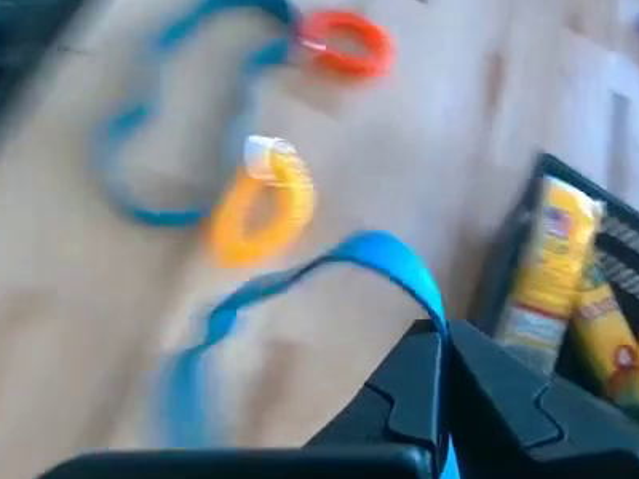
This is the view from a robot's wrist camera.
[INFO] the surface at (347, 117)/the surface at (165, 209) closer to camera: the surface at (165, 209)
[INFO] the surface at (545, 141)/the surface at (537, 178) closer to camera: the surface at (537, 178)
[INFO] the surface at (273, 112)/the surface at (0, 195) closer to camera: the surface at (0, 195)
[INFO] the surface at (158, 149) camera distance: 26.0 cm
